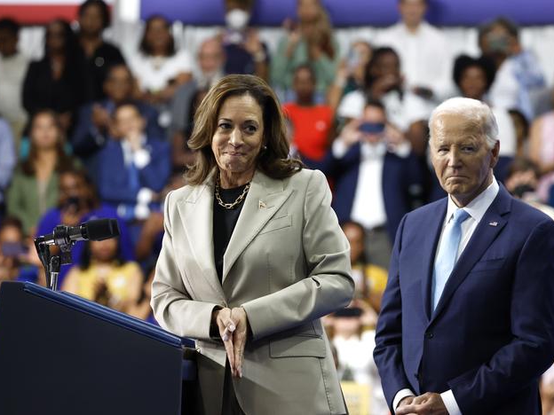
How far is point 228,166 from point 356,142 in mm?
9481

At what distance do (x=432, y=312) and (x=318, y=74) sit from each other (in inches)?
415

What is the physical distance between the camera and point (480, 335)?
5.19 meters

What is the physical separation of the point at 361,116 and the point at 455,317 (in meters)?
10.0

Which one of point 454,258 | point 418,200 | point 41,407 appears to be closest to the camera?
point 41,407

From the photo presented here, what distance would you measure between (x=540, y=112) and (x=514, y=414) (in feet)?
33.2

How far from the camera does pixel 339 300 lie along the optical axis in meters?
5.30

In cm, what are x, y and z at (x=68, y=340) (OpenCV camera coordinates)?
(-47, 30, 458)

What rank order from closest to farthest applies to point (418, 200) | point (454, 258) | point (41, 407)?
point (41, 407) → point (454, 258) → point (418, 200)

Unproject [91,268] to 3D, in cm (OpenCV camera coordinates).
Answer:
(-137, 45, 1484)

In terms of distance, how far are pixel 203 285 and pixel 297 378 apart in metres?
0.37

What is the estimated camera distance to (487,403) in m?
5.07

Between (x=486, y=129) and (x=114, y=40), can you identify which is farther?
(x=114, y=40)

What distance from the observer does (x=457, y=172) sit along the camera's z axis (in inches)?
209

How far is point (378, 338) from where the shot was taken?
18.7ft

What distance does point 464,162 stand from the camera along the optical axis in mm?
5283

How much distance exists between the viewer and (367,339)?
13.5 metres

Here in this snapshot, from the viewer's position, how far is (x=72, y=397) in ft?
15.0

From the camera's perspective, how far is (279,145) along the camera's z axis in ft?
18.5

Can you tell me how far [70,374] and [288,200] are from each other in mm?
1115

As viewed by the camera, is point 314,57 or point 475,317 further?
point 314,57

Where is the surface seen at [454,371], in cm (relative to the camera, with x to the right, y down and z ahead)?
(46, 43, 522)

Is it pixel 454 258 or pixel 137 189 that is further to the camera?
pixel 137 189
